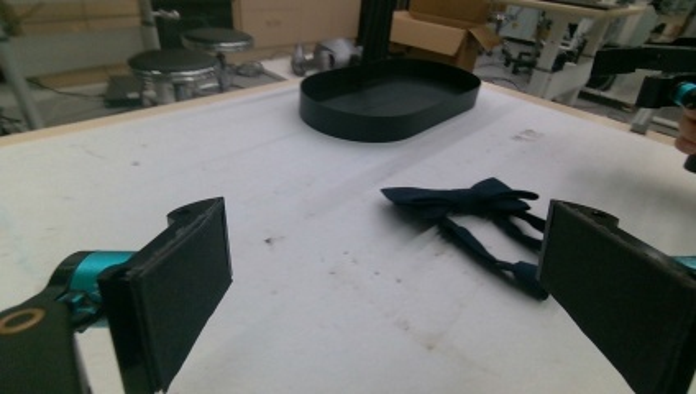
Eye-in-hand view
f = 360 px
1. What's nearer the camera in this picture, the surface at <508, 329> or the surface at <542, 25>?
The surface at <508, 329>
2. How far do you reckon the surface at <506, 245> is from the surface at <327, 334>? A rough figure will do. Say it as you would aloud.
Fifteen centimetres
3. Camera distance of the surface at <343, 104>? A rough figure will do. Say it as you would aloud.
Forty-six centimetres
4. Depth of the surface at <324, 168> from the viewer? A rough figure will do. Say it as you would aloud.
Thirty-three centimetres
5. In the actual world, the surface at <238, 263> is how far from the surface at <542, 25>? A rough figure will do. Say it as you would aloud.
Three hundred eighty centimetres
6. Looking at this photo, is the surface at <506, 245> farther from the camera than the surface at <327, 334>?
Yes
7. I want to know how far the surface at <324, 168> is from the surface at <508, 329>. A rough figure will do. Say it as you would aloud.
Twenty centimetres
8. i need the depth for the surface at <238, 263>
A rough figure will do. Say it as you would aloud.
Twenty-two centimetres
